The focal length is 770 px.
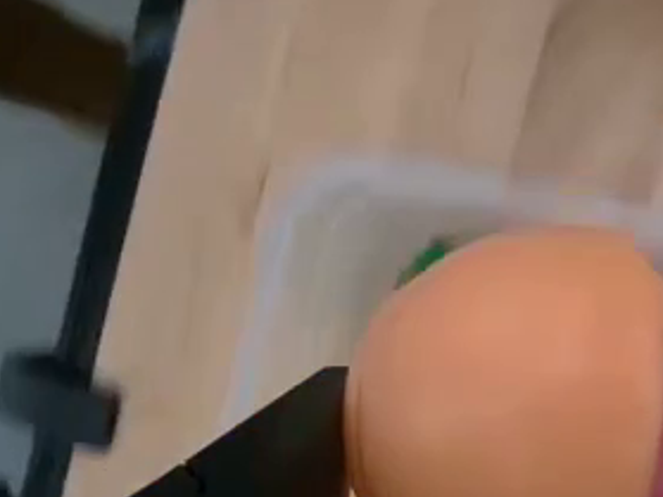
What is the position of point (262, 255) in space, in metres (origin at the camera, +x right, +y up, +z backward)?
(-0.025, -0.003, -0.312)

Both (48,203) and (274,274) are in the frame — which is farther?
(48,203)

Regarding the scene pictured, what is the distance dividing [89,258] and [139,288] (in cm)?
2.9

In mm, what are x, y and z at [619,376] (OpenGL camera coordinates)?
(29, -13, -74)

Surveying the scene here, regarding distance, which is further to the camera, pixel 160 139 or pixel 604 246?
pixel 160 139

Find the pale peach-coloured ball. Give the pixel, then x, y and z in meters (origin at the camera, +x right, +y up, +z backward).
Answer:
(542, 450), at (0.021, -0.020, -0.074)

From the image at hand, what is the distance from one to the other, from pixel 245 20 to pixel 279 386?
14.4 centimetres

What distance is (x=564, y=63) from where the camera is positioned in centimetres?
26.2

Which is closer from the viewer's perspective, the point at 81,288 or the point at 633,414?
the point at 633,414

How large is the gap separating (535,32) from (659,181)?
0.226 feet

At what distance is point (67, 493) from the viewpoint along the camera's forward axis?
35.0 centimetres

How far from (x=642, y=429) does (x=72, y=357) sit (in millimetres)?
313

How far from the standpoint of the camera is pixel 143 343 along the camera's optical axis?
0.335 m

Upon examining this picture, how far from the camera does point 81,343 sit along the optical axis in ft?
1.148

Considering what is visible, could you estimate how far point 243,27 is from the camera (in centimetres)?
31.8

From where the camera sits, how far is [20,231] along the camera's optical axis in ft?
3.764

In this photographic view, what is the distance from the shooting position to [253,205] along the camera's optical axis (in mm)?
314

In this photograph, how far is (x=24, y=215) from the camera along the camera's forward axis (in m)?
1.147
